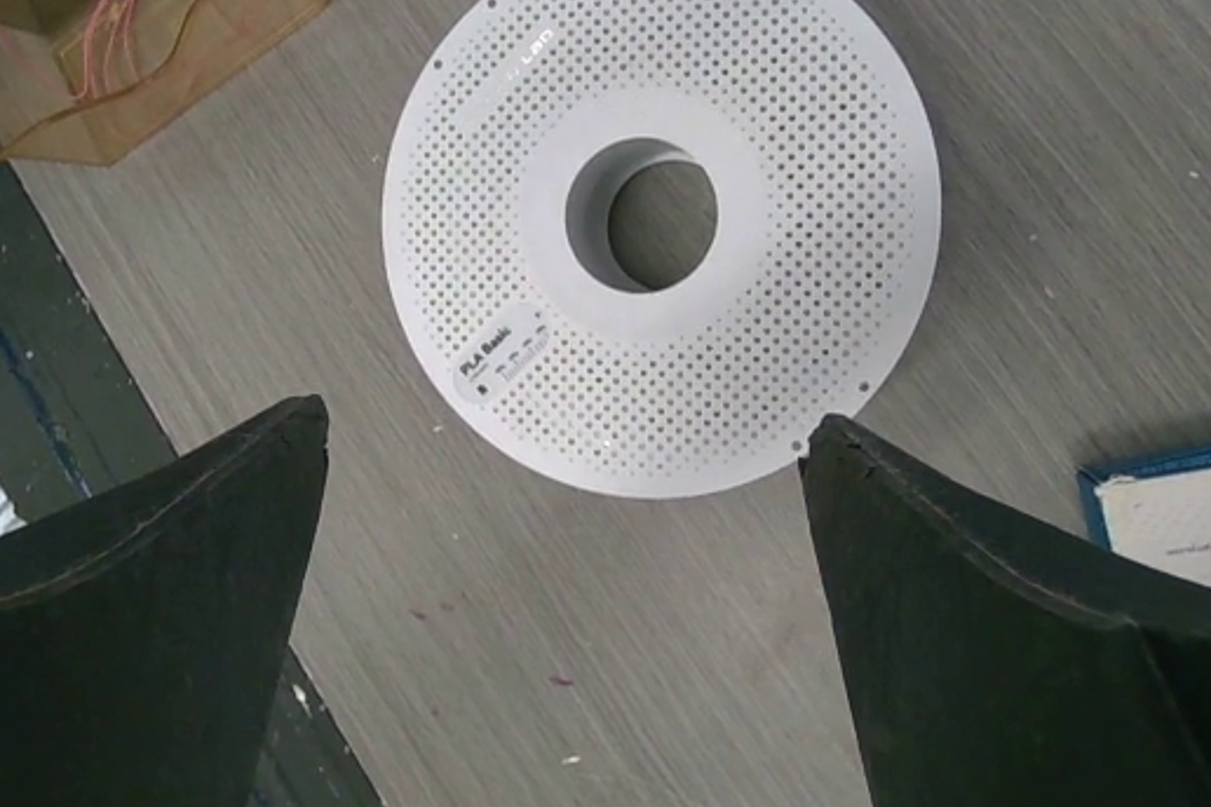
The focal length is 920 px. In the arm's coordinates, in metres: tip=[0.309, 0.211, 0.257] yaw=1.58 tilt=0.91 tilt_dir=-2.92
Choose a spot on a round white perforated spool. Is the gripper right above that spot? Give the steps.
Round white perforated spool: pixel (639, 48)
Going straight down, the gripper lands at: (705, 371)
Gap right in the image ≈ -0.022 m
Gap up in the image ≈ 0.112 m
Image right, in the arm's axes = (cos(yaw), sin(yaw)) = (cos(1.58), sin(1.58)) = (-0.009, 1.000)
Image up, in the arm's axes = (-sin(yaw), cos(yaw)) = (-1.000, -0.009)
Move = gap right · image right + gap up · image up = -0.022 · (-0.009, 1.000) + 0.112 · (-1.000, -0.009) = (-0.112, -0.023) m
Goal = tip + move = (0.309, 0.211) + (-0.112, -0.023) = (0.197, 0.188) m
Distance to move = √((-0.112)² + (-0.023)²) = 0.114 m
Lined up (within 0.02 m)? 0.114 ≥ 0.02, so no
